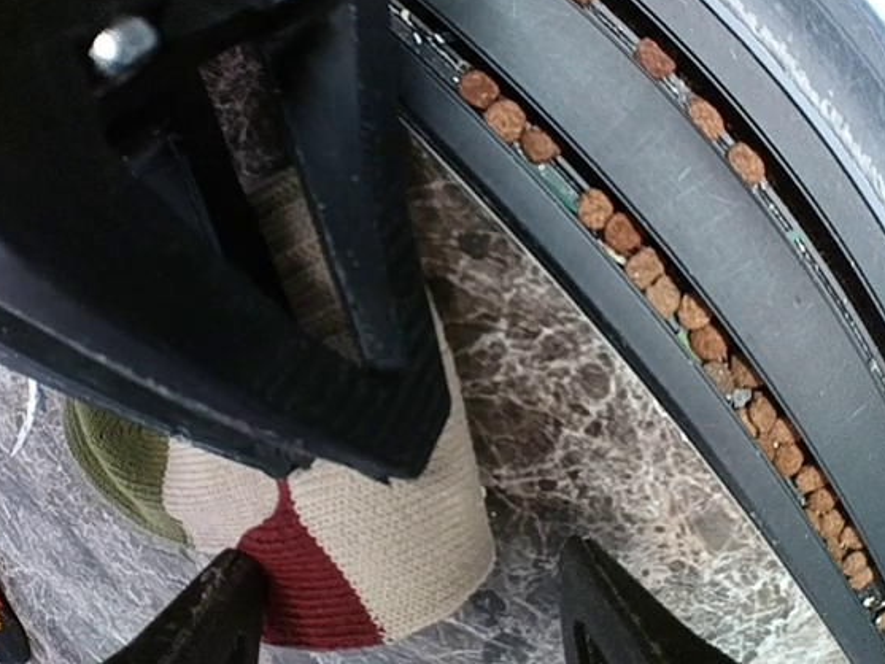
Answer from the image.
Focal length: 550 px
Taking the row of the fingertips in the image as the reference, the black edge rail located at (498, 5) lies above it.
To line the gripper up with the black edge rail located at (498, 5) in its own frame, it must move 98 millimetres up.
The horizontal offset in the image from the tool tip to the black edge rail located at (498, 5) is 17 millimetres right.
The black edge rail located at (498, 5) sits 95 millimetres from the camera.
